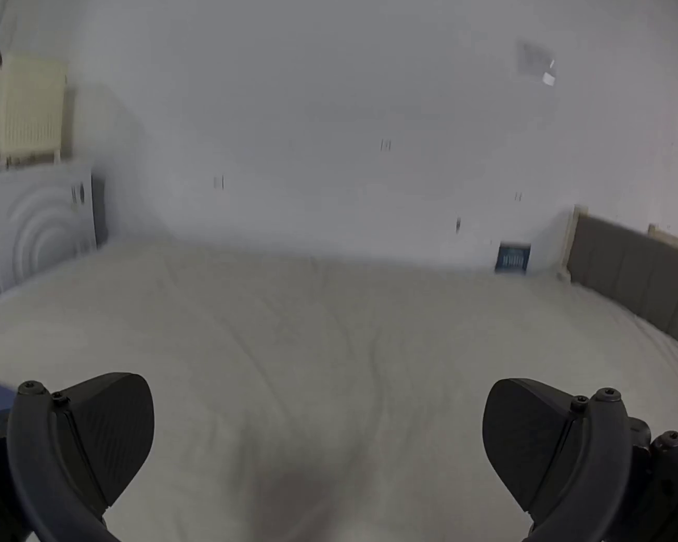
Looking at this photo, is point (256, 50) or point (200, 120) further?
point (200, 120)

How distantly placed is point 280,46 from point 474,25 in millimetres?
808

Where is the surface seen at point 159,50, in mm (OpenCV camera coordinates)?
(-763, -920, 856)

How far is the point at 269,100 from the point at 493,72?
919 mm

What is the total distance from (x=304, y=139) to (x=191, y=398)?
3.068 ft

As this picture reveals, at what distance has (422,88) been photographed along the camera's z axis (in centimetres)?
95.0

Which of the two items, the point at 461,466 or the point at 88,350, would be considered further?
the point at 88,350

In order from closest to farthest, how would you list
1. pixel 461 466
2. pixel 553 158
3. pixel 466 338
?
pixel 461 466 < pixel 466 338 < pixel 553 158

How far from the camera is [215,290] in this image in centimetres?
74.0

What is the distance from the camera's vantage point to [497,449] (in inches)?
2.94

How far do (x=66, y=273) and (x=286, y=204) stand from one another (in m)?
0.83

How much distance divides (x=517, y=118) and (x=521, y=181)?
27.0 centimetres

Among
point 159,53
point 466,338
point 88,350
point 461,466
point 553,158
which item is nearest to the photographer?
point 461,466

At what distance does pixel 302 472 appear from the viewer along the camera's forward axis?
32.8 cm

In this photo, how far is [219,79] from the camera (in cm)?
92.6

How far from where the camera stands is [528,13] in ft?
2.60

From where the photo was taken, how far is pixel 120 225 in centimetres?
113.2

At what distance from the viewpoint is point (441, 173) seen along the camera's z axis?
106.8 cm

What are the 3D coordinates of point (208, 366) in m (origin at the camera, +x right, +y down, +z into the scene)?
(-0.226, 0.175, 0.479)

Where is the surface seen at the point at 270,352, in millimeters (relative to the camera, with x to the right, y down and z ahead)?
(-128, 159, 547)

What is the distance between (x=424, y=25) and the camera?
33.56 inches

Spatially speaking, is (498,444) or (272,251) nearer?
(498,444)

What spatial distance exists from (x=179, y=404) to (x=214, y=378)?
0.08 m
